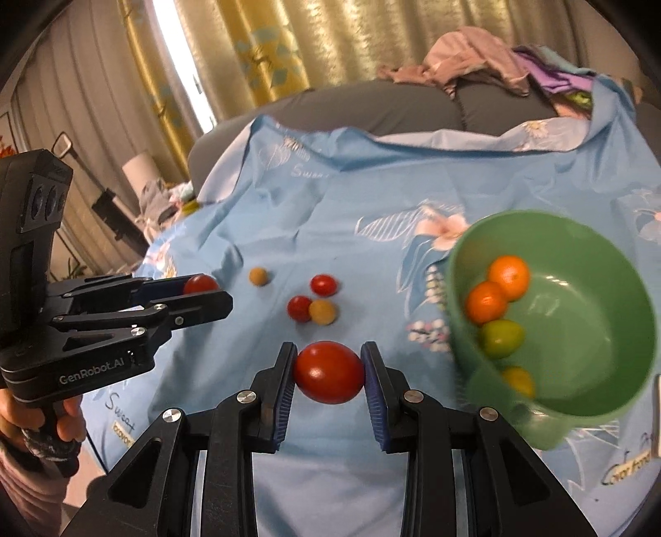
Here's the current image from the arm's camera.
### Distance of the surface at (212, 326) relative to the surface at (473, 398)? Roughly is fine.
12 inches

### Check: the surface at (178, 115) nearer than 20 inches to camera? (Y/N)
N

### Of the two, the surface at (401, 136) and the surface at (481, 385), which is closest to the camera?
The surface at (481, 385)

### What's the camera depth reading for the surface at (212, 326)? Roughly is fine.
12 inches

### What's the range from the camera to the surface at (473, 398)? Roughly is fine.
4 inches

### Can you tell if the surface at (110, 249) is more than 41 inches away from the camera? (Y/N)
Y

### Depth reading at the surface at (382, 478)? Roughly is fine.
5 inches

